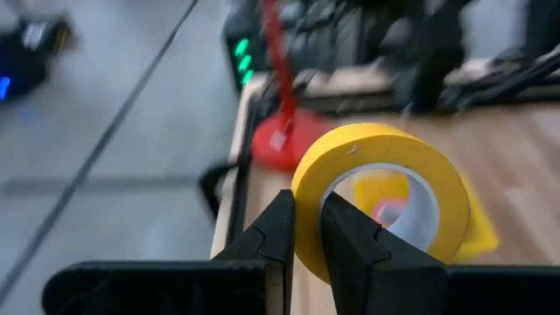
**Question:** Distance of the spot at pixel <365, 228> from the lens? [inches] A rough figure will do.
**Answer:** I'd say 3 in.

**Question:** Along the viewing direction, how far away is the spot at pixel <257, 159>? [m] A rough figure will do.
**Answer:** I'd say 0.52 m.

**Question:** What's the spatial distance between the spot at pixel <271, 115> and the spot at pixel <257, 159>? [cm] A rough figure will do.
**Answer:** Just about 13 cm.

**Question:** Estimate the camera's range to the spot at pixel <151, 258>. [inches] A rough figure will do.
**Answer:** It's about 53 in away.

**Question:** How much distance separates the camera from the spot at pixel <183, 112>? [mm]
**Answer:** That's 2196 mm.

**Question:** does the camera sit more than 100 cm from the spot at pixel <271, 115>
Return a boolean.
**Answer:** false

